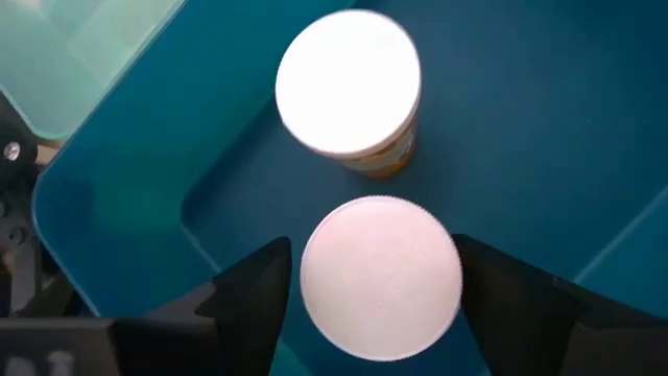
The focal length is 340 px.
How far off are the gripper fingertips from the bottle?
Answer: 1.4 centimetres.
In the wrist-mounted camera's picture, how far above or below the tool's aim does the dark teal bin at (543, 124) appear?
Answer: 3.1 centimetres up.
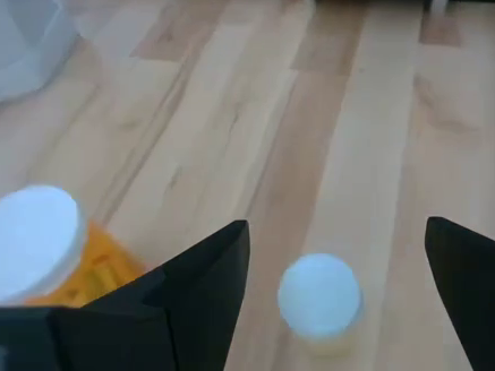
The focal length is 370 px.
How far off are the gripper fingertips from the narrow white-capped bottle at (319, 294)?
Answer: 2.2 centimetres.
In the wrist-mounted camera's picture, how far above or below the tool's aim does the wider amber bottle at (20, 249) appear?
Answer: 1.6 centimetres down.
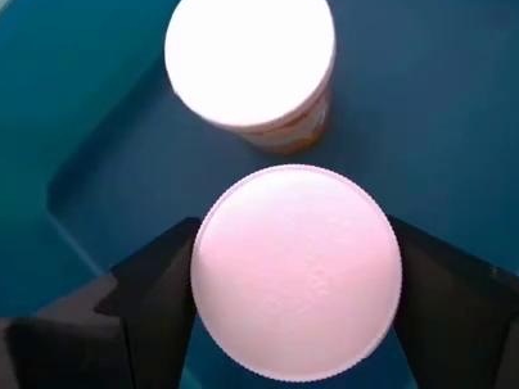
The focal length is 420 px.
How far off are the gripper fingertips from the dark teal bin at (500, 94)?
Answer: 11.2 centimetres.
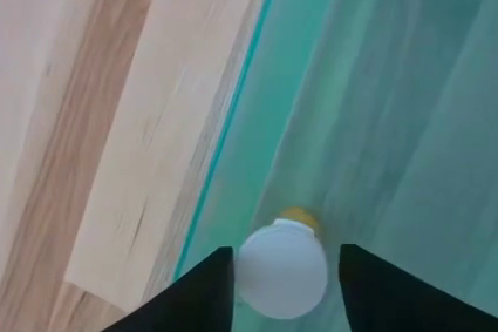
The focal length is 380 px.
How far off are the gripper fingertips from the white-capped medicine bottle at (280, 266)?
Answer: 0.4 centimetres.
